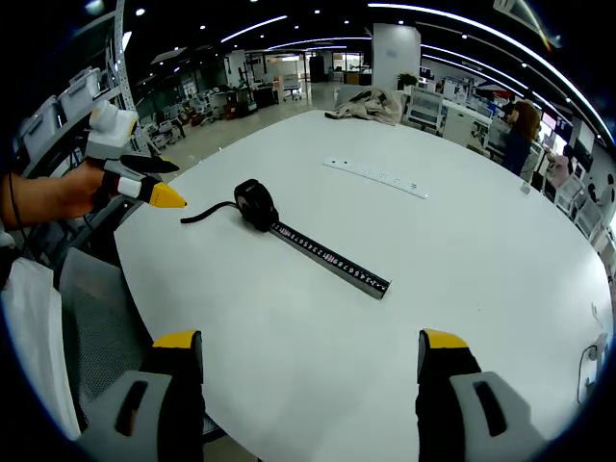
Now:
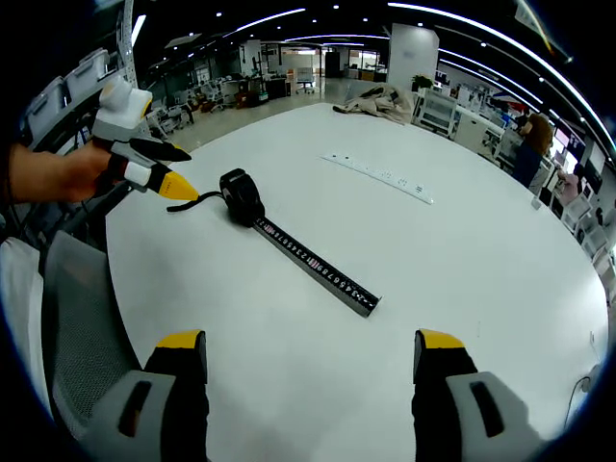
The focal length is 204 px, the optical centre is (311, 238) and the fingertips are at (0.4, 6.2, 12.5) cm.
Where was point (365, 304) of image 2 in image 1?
[378, 288]
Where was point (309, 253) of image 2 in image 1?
[324, 250]
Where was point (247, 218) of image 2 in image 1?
[263, 224]
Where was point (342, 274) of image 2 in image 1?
[355, 265]
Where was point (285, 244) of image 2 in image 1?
[301, 244]
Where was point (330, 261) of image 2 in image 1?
[343, 255]
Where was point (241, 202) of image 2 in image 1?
[257, 210]
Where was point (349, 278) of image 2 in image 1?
[362, 267]
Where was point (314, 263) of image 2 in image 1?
[329, 257]
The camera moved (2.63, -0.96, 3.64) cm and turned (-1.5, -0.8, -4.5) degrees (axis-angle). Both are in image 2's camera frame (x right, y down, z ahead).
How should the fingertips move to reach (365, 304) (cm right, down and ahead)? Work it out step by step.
In image 1: (378, 288)
Lens distortion: too large to triangulate
Depth: about 23.5 cm
Right of the camera: about 6.6 cm
Down from the camera: about 8.2 cm
From the fingertips = (right, down, depth) - fingertips = (6.6, 8.2, 23.5) - (0.4, 6.2, 12.5) = (6.2, 2.0, 11.0) cm
Between the fingers? no
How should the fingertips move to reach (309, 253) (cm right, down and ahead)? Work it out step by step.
In image 1: (324, 250)
Lens distortion: small
Without the rotation = (324, 250) rotated by (1.5, 0.8, 4.5) degrees = (326, 246)
Shift in x = 326 - 309 = 17 px
Pixels from centre = 326 - 311 = 15 px
Depth = (focal length * move right - pixels from centre * move ahead) / shift = (204 * 2.63 - 15 * 3.64) / 17 = (536.52 - 54.6) / 17 = 481.92 / 17 = 28.3 cm
Right of the camera = (x - centre x) * depth / focal length = (309 - 311) * 28.3 / 204 = -0.3 cm
Down from the camera = (y - centre y) * depth / focal length = (253 - 238) * 28.3 / 204 = 2.1 cm
From the fingertips = (right, down, depth) - fingertips = (-0.3, 2.1, 28.3) - (0.4, 6.2, 12.5) = (-0.7, -4.1, 15.8) cm
Between the fingers? no
